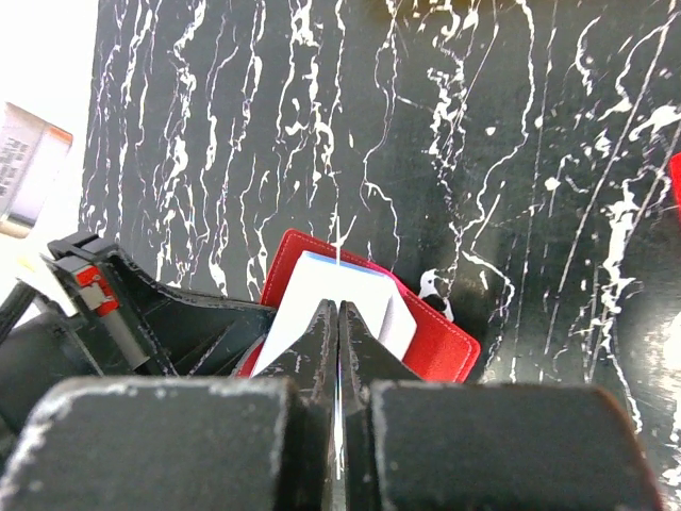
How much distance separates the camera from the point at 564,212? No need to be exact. 9 in.
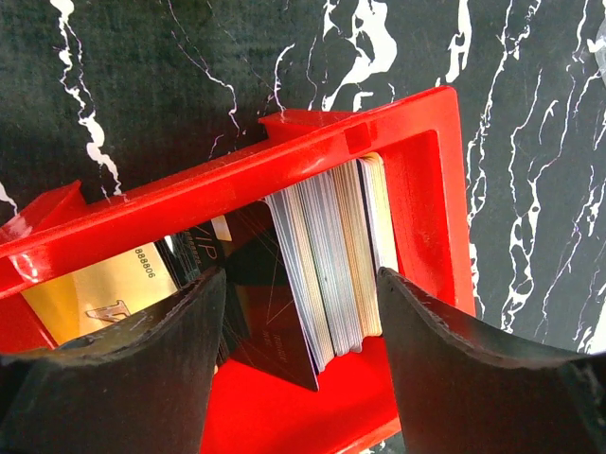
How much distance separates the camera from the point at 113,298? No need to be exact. 6 in.
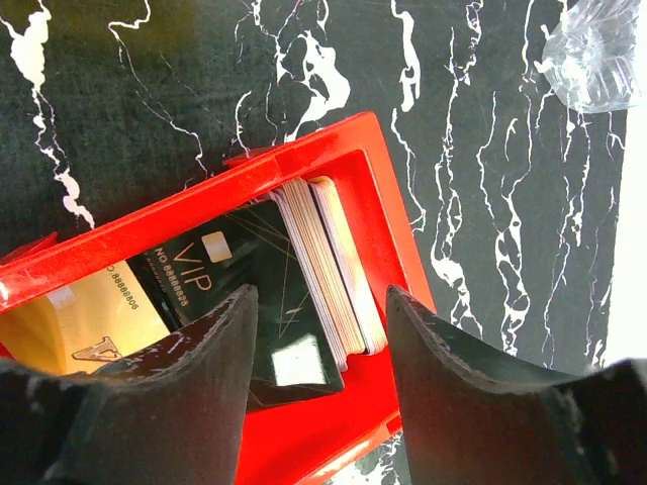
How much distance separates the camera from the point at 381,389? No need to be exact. 7 in.
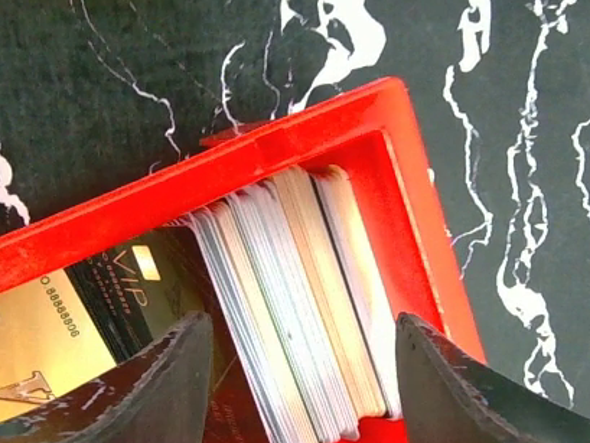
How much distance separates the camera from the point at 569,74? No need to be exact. 9 in.
